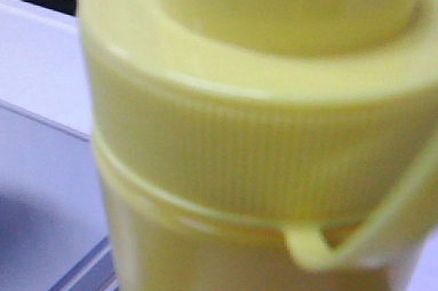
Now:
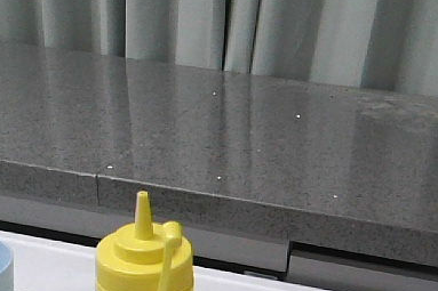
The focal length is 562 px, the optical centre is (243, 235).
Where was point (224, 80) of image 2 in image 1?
out of view
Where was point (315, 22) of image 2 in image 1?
out of view
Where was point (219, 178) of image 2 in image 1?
out of view
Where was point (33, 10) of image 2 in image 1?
out of view
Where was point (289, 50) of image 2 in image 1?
out of view
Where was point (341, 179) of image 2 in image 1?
out of view
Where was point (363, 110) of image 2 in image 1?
out of view
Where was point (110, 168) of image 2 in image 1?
out of view
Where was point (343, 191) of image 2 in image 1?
out of view
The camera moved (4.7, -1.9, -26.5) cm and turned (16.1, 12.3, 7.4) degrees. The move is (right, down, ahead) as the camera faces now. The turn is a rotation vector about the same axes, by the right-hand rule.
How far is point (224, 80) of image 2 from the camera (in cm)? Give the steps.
Match in image 1: out of view, so can't triangulate
Depth by eye ≈ 107.9 cm
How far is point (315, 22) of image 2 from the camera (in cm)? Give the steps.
Match in image 1: out of view, so can't triangulate
Depth by eye ≈ 113.7 cm
